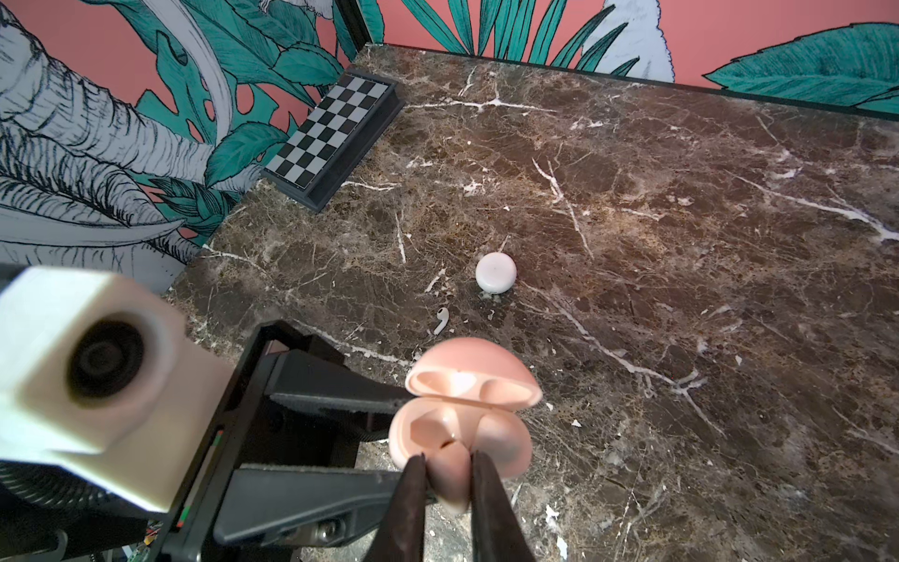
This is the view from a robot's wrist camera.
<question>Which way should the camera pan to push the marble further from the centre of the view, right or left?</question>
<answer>left</answer>
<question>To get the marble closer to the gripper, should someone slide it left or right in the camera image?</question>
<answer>left</answer>
